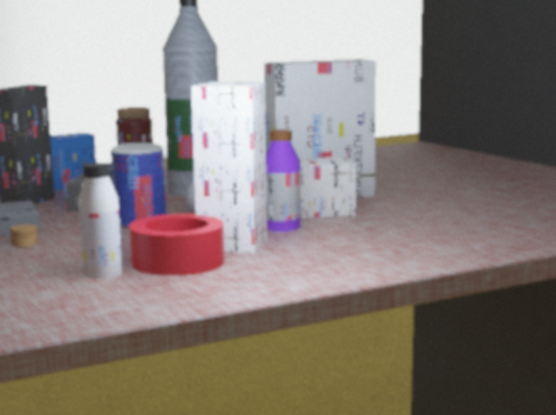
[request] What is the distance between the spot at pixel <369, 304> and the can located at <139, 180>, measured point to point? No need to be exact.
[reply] 417 mm
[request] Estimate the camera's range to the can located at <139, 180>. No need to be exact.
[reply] 1332 mm
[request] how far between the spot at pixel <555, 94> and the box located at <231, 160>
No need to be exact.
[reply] 806 mm
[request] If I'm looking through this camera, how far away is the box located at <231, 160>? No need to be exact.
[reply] 1192 mm
